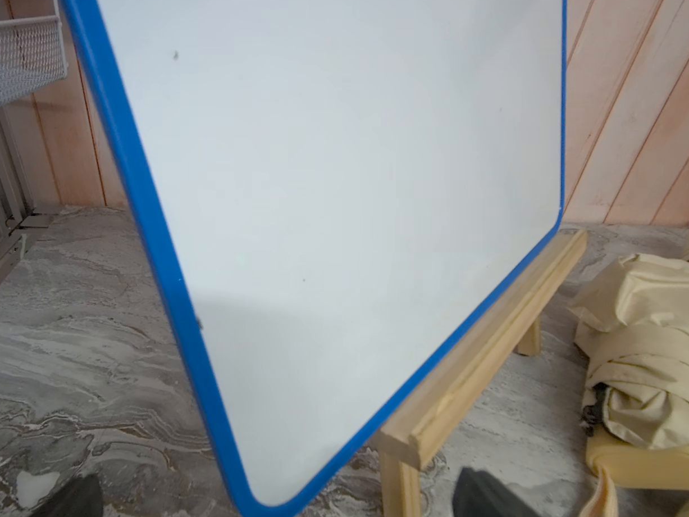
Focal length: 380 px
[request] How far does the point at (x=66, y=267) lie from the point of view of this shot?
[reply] 0.301 meters.
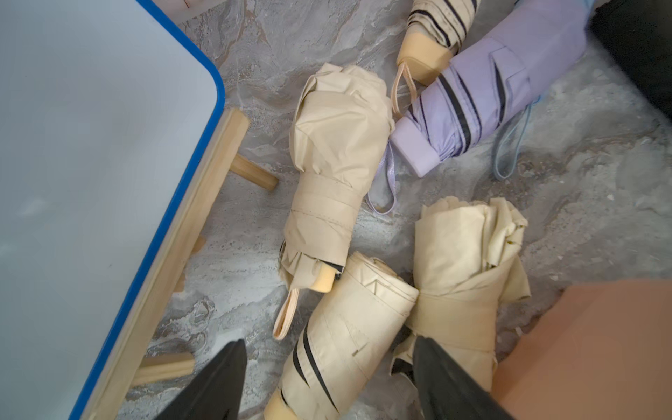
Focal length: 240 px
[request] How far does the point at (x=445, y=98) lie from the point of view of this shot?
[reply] 0.197 meters.
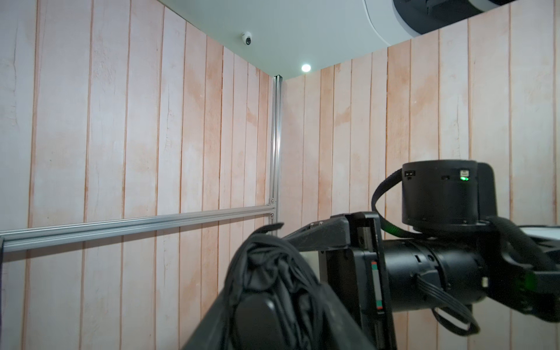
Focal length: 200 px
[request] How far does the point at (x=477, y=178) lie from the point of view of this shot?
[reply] 0.158 meters.
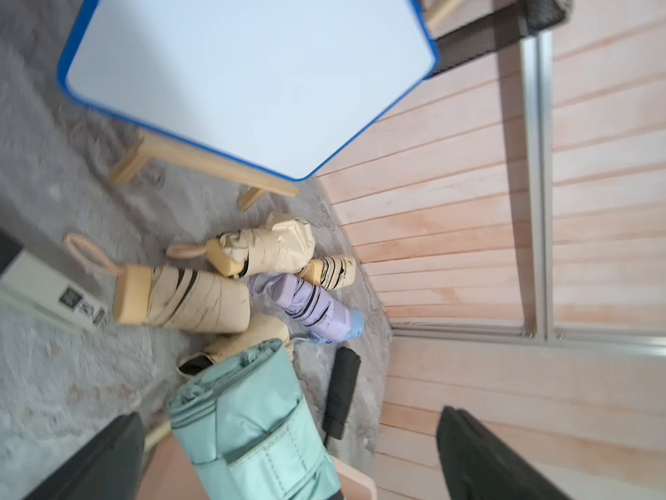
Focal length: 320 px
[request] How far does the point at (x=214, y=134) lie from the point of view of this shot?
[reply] 0.281 meters.
